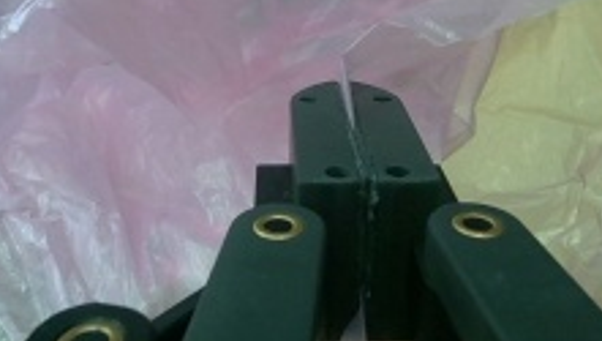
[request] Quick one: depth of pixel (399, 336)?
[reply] 3.5 inches.
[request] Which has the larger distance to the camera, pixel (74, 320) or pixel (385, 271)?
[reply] Pixel (385, 271).
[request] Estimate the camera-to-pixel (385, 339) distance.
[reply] 3.5 inches.
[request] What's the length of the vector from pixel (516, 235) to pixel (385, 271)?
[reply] 0.8 inches.
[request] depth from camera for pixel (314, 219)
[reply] 3.0 inches.
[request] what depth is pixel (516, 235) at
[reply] 2.8 inches.
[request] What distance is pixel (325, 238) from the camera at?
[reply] 2.9 inches.
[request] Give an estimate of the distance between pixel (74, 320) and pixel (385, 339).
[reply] 1.8 inches.
